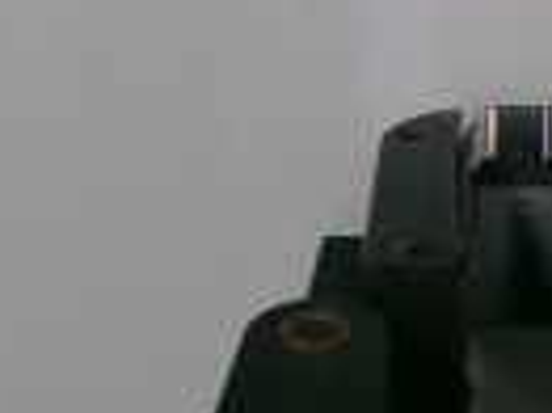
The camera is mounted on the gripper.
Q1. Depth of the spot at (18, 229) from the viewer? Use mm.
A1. ~128mm

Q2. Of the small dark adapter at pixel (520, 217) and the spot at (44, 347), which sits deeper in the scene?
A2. the spot at (44, 347)

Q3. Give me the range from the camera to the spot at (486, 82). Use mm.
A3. ~115mm

